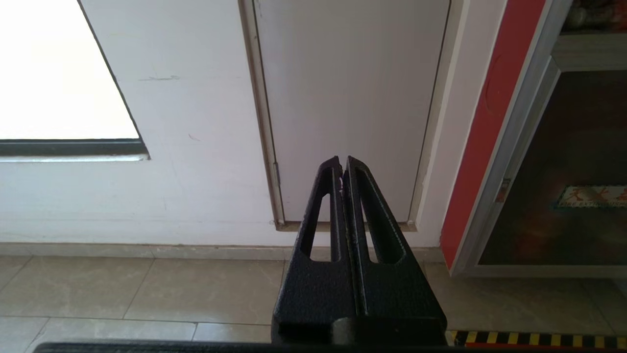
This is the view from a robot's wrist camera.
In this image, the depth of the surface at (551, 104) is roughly 73.4 cm.
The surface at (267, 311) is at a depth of 126.1 cm.
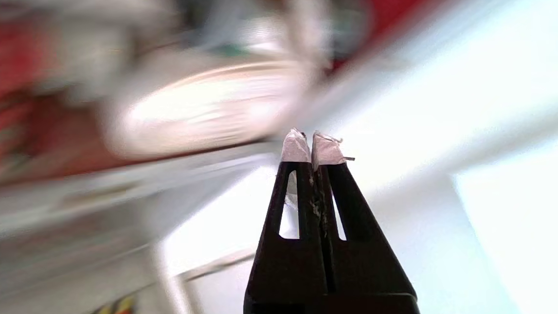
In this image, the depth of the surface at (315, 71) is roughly 42.8 cm.
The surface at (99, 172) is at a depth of 38.6 cm.
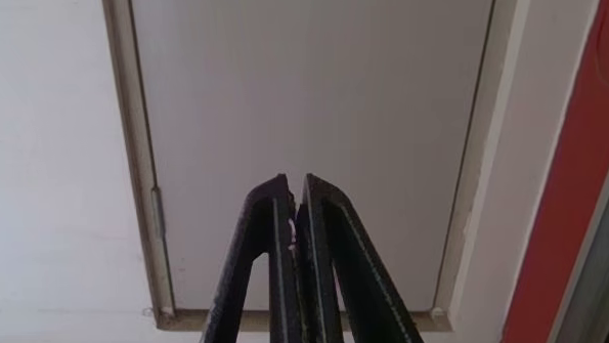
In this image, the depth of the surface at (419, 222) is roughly 119.8 cm.
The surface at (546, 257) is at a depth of 109.4 cm.
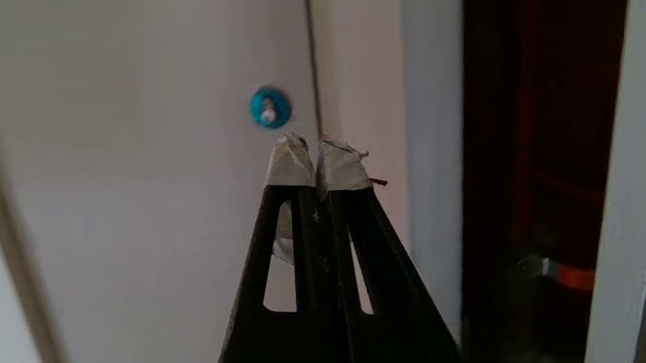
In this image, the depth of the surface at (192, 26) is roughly 59.9 cm.
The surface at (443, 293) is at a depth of 40.3 cm.
